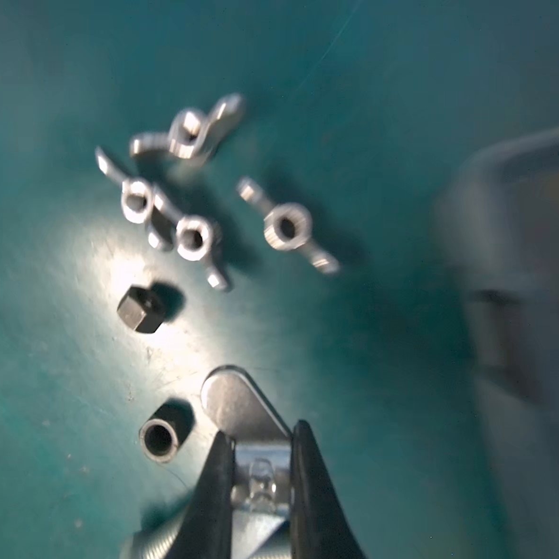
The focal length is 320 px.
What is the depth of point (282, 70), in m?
0.149
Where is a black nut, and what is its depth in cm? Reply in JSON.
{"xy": [143, 311], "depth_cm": 14.6}
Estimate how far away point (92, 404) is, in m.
0.176
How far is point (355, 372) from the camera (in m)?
0.147
